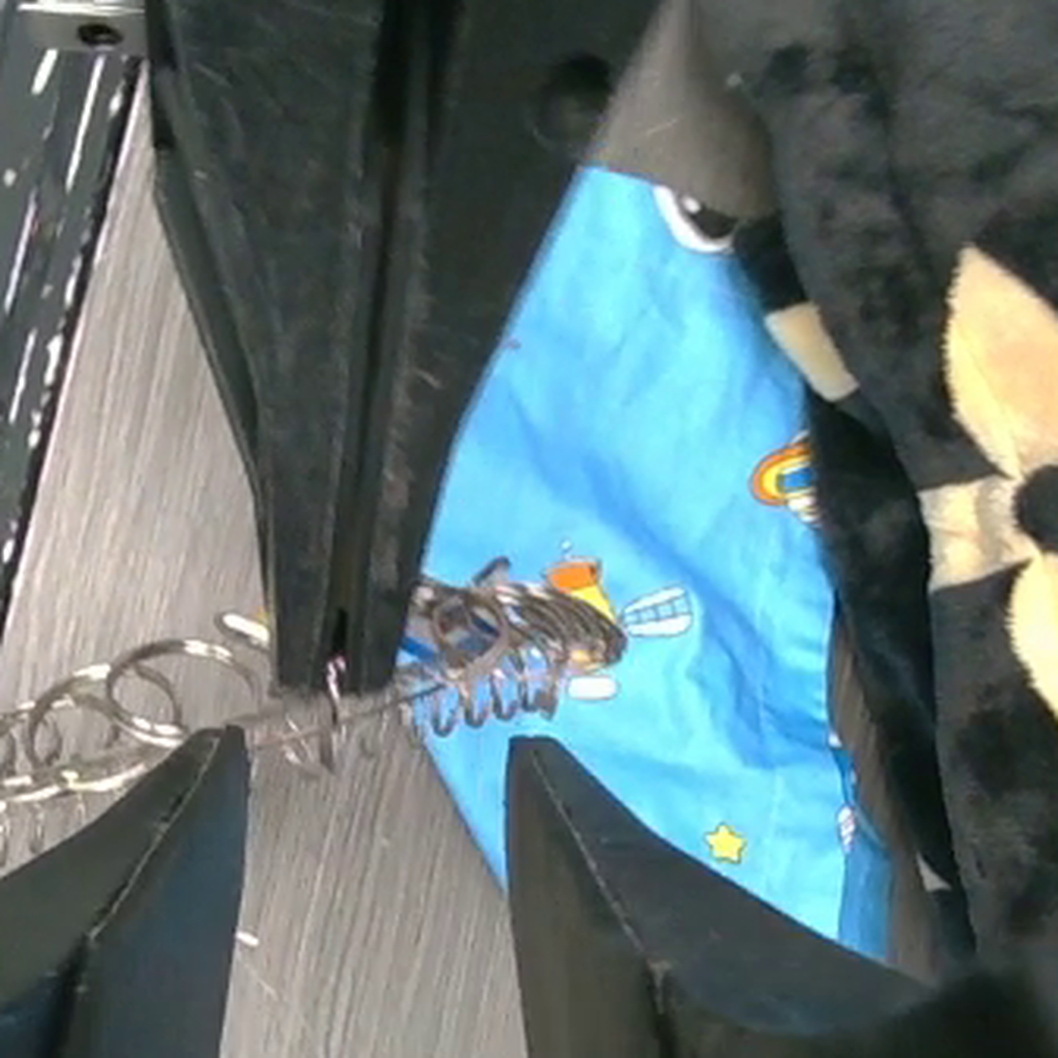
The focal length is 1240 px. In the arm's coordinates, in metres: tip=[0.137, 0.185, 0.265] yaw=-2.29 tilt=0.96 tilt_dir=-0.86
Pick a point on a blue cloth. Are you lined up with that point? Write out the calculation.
Blue cloth: pixel (629, 459)
Spot straight below the gripper: (235, 724)
Gap right in the picture ≈ 0.133 m
Gap up in the picture ≈ 0.089 m
Picture right, in the arm's axes = (cos(yaw), sin(yaw)) = (cos(-2.29), sin(-2.29)) = (-0.659, -0.752)
Picture up, in the arm's axes = (-sin(yaw), cos(yaw)) = (0.752, -0.659)
Move = gap right * picture right + gap up * picture up = 0.133 * (-0.659, -0.752) + 0.089 * (0.752, -0.659) = (-0.021, -0.159) m
New position = tip + move = (0.137, 0.185) + (-0.021, -0.159) = (0.116, 0.026) m
Length of the move = sqrt((-0.021)^2 + (-0.159)^2) = 0.160 m
Lined up (within 0.02 m)? 0.160 >= 0.02, so no
